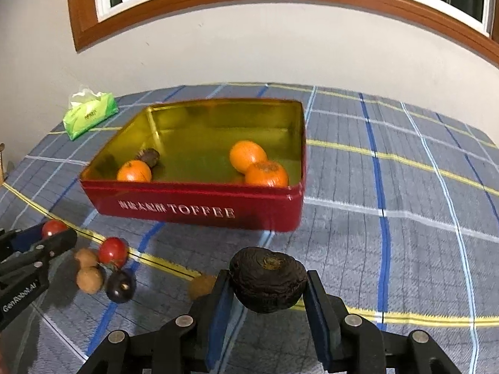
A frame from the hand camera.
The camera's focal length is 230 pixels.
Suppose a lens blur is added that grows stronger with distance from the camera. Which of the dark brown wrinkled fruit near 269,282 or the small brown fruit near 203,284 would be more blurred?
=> The small brown fruit.
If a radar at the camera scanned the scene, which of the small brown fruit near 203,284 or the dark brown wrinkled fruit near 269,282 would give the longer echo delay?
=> The small brown fruit.
